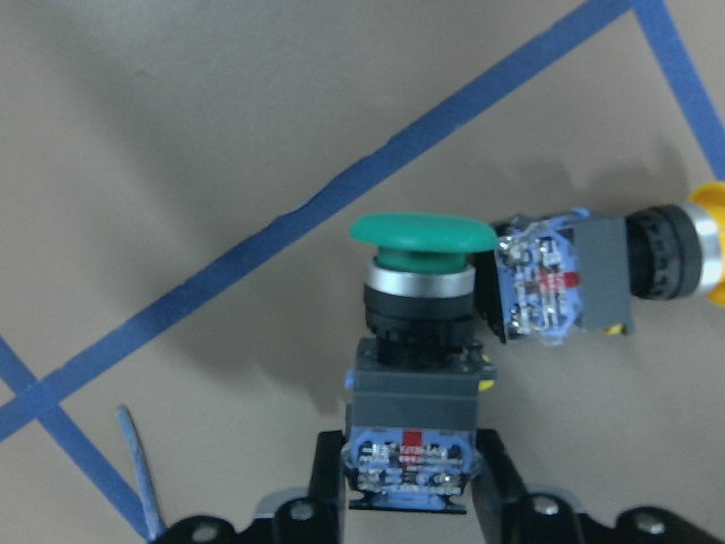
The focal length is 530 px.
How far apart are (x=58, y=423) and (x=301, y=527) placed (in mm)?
121

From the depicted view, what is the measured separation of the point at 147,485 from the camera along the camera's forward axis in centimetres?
18.8

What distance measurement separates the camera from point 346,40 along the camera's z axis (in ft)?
0.54

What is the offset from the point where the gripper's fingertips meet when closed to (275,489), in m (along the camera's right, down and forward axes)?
(-0.045, 0.021, 0.032)

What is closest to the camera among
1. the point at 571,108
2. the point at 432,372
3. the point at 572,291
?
the point at 432,372

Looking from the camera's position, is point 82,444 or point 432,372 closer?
point 432,372

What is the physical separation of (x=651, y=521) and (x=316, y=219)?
0.12 meters

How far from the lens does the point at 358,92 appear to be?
0.551ft

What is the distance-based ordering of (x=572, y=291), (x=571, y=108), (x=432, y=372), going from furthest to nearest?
(x=571, y=108) → (x=572, y=291) → (x=432, y=372)

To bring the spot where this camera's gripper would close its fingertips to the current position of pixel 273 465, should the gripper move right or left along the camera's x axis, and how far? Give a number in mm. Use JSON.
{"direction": "left", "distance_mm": 46}

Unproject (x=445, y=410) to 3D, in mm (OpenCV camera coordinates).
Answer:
(20, 34, 132)

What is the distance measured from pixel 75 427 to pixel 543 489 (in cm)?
16.7

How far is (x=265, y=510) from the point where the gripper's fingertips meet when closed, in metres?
0.05

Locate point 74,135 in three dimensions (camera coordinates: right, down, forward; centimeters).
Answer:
(-9.2, -4.4, 16.6)

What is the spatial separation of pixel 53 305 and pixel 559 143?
177mm

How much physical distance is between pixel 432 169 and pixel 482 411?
0.09 metres

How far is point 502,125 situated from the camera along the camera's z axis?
172 mm

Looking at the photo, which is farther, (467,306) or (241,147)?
(241,147)

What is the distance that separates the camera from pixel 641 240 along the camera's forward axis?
0.15m

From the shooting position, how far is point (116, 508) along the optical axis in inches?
7.46

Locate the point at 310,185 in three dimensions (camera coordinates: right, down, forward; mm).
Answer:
(-18, -29, 173)

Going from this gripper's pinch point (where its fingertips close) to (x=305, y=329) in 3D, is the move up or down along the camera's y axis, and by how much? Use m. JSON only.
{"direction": "up", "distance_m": 0.038}

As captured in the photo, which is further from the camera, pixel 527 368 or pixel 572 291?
pixel 527 368

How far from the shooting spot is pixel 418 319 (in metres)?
0.13

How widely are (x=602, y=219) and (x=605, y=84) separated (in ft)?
0.17

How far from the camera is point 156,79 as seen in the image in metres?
0.17

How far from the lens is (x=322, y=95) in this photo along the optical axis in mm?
168
